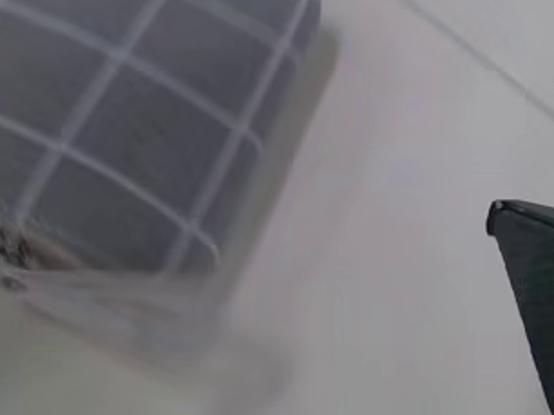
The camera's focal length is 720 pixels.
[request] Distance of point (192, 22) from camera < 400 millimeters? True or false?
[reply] true
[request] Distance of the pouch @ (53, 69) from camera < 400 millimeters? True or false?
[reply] true
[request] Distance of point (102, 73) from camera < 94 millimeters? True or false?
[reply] false
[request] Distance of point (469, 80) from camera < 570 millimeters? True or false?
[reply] true
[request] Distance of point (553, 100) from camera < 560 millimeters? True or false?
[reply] true
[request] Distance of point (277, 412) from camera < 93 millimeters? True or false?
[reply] false
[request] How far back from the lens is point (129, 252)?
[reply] approx. 176 millimeters
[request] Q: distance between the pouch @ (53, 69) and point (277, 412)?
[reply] approx. 111 millimeters
